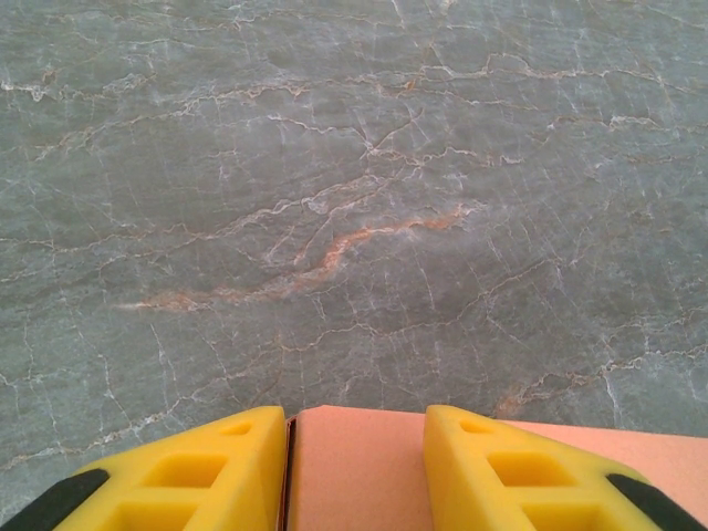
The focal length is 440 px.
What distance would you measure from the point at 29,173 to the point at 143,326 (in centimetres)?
8.9

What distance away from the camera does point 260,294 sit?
0.203m

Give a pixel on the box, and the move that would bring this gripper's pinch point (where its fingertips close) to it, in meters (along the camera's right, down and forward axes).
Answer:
[360,466], offset (0.001, 0.008, -0.001)

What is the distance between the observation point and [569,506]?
0.190 feet

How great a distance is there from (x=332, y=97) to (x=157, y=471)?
0.219 metres

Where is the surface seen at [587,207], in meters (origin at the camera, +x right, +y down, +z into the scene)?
(0.145, -0.036, 0.262)

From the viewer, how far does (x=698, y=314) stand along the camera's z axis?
0.838ft

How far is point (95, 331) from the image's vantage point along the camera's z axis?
0.183 meters

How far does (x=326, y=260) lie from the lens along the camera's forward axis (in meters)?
0.215

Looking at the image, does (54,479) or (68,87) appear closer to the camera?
(54,479)

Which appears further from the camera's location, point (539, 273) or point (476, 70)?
point (476, 70)

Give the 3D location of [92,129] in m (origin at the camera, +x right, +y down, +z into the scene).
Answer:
(-0.124, -0.066, 0.209)

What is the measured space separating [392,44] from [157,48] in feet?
0.444

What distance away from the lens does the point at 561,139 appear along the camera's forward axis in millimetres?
273

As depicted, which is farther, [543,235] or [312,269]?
[543,235]

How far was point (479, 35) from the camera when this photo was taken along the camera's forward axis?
285mm

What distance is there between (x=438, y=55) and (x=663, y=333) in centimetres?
21.2

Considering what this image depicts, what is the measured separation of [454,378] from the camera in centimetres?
21.1
